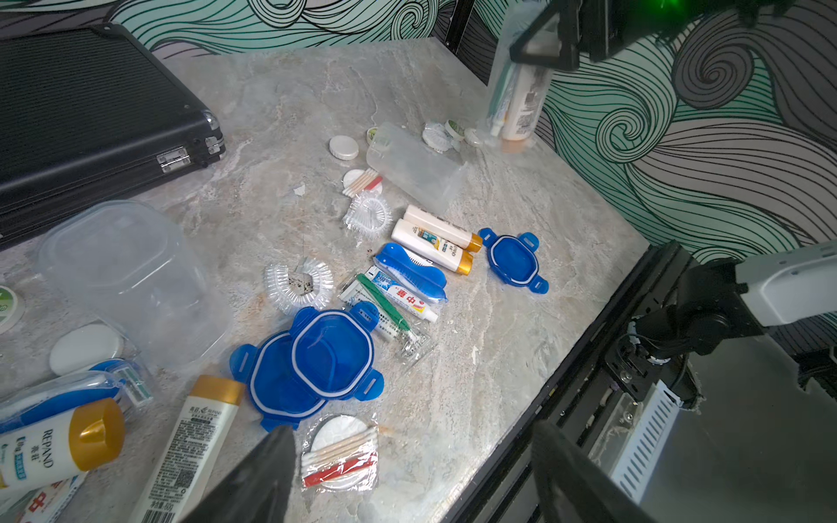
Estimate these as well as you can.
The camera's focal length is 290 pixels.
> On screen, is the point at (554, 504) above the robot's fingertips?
No.
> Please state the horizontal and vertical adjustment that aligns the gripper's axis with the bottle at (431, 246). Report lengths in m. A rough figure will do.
To line the gripper up with the bottle at (431, 246) in its own frame, it should move 0.03 m to the right and 0.07 m down.
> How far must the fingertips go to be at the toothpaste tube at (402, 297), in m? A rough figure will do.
Estimated at 0.27 m.
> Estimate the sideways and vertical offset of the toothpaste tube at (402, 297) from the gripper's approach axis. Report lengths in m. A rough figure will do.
Shift 0.01 m to the left and 0.11 m down.
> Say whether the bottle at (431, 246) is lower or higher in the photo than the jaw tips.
The bottle at (431, 246) is higher in the photo.
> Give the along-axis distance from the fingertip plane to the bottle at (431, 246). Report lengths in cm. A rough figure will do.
Estimated 31 cm.
